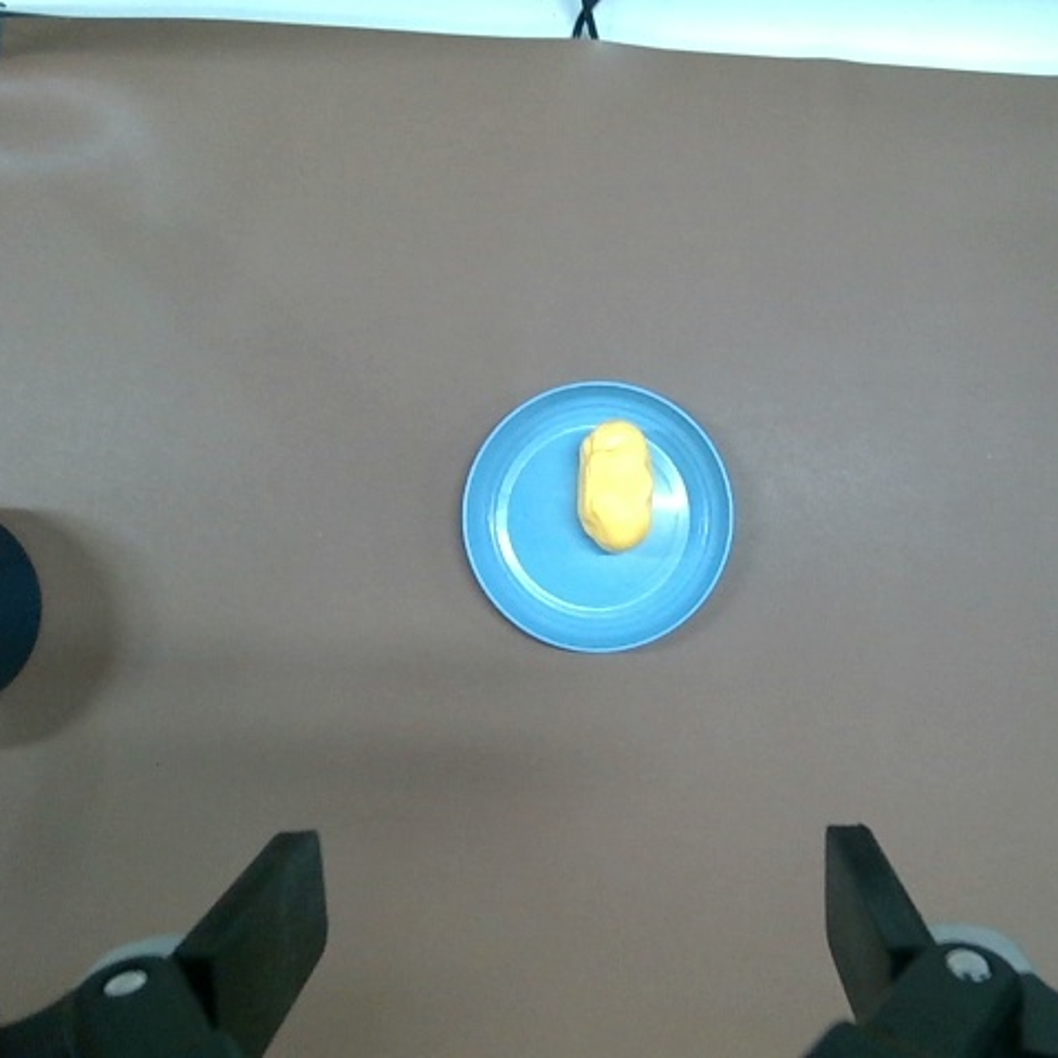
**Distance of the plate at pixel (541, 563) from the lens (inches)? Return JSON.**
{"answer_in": 25.1}

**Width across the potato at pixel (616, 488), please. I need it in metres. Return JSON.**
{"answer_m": 0.054}

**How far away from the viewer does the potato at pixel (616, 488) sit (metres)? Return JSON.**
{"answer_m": 0.604}

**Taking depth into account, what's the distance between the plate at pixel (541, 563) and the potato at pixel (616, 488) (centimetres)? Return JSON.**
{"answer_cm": 8.5}

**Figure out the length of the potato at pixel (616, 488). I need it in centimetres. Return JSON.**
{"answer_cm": 9.3}

